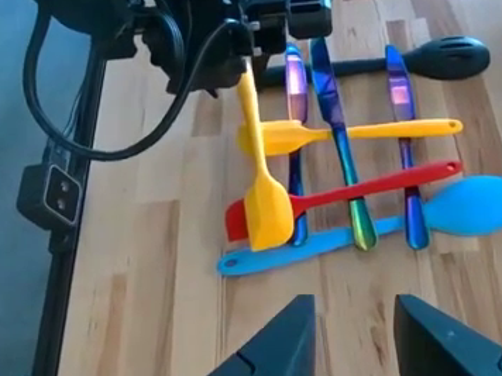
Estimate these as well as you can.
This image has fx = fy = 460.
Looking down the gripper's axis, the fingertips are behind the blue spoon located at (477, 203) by 29 cm.
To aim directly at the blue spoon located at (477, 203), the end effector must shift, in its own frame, down.
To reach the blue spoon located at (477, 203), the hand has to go right.
